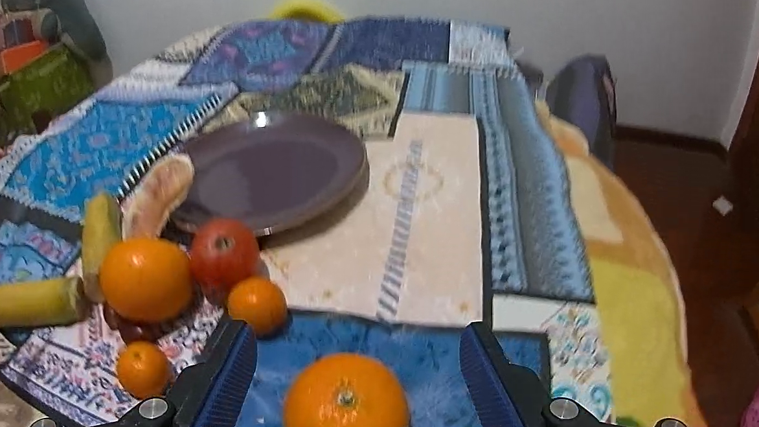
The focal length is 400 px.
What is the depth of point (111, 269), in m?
0.22
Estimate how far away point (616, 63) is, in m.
1.29
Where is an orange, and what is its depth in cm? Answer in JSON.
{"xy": [347, 415], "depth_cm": 17.1}
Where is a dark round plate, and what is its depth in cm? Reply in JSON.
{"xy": [271, 173], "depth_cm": 36.6}
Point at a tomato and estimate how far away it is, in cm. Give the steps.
Position in the image: (225, 249)
Edges: (193, 276), (252, 232)
Apparent size = √((252 - 193)² + (276 - 232)²) = 74 px
Physical size ≈ 4.9 cm
Distance = focal length · physical size / apparent size = 400 · 4.9 / 74 = 26.5 cm
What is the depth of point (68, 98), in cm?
129.6
